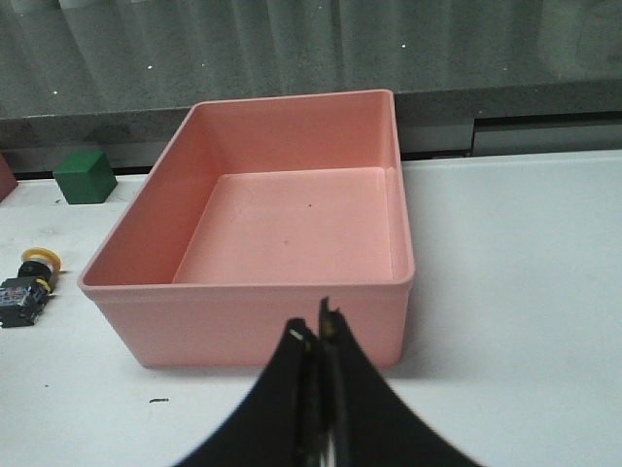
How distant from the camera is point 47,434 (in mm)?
366

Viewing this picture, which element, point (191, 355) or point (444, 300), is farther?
point (444, 300)

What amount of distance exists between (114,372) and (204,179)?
25.2 centimetres

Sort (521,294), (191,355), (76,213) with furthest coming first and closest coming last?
(76,213), (521,294), (191,355)

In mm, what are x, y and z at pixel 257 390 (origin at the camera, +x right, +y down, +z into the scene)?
(-9, 29, 82)

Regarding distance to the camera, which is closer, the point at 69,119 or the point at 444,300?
the point at 444,300

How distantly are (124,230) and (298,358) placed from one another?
1.146ft

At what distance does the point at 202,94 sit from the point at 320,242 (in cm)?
27.1

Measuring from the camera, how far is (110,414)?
0.374 meters

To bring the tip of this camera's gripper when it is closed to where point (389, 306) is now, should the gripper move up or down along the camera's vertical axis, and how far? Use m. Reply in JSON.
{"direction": "down", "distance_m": 0.026}

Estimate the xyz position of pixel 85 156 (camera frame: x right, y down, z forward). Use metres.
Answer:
(-0.289, -0.085, 0.624)

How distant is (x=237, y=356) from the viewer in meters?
0.383

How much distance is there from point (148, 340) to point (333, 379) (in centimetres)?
32.7

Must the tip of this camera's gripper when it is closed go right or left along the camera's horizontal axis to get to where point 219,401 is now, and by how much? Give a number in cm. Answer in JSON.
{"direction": "left", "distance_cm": 7.2}

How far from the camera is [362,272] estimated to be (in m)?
0.463

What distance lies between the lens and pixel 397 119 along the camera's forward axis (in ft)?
1.943

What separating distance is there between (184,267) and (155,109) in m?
0.227

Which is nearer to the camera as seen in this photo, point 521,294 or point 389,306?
point 389,306

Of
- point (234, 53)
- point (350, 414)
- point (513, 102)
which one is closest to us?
point (350, 414)

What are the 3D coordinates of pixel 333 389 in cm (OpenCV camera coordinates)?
(0.4, 2.9, 8.2)

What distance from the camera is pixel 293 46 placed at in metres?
0.750

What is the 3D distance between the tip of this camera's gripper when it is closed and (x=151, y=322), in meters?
0.276

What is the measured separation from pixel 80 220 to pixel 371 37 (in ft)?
1.630

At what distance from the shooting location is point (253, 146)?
0.606 metres

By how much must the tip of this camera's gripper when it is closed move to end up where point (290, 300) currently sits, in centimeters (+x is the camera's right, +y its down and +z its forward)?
(-1.5, 2.2, 21.4)

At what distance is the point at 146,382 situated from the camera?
394mm

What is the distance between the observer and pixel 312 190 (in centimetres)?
58.5
